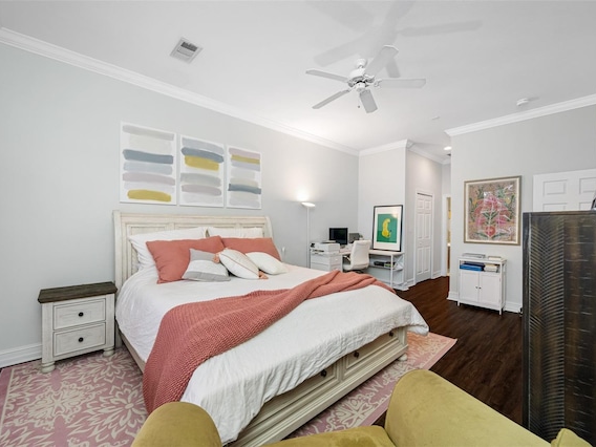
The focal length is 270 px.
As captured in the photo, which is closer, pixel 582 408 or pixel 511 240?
pixel 582 408

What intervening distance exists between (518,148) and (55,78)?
222 inches

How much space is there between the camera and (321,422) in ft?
5.54

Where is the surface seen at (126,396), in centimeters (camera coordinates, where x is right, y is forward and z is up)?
(-122, 192, -123)

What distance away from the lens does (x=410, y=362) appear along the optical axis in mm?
2414

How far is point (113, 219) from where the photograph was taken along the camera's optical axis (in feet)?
9.10

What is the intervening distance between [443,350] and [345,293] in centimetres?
134

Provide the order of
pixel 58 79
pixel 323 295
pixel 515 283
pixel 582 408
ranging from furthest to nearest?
pixel 515 283
pixel 58 79
pixel 323 295
pixel 582 408

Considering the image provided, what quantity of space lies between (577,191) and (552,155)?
56 centimetres

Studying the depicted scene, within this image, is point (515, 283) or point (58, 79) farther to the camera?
point (515, 283)

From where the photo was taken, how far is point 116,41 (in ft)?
7.89

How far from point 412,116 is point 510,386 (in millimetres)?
3421

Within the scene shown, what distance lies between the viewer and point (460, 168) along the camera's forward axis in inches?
175

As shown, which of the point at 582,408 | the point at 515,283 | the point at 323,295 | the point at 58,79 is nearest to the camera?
the point at 582,408

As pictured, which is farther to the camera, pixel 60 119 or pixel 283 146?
pixel 283 146

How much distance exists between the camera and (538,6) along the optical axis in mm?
1996

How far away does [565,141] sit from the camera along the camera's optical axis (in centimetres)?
355

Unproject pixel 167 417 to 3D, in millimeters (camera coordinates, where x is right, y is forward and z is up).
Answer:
(-396, 816, -587)

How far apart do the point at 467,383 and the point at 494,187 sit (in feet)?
10.2

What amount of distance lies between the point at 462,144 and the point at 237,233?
387 cm

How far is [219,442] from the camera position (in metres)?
0.83

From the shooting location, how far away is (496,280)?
3835mm

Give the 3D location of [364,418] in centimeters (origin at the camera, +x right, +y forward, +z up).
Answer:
(43, 173, -125)
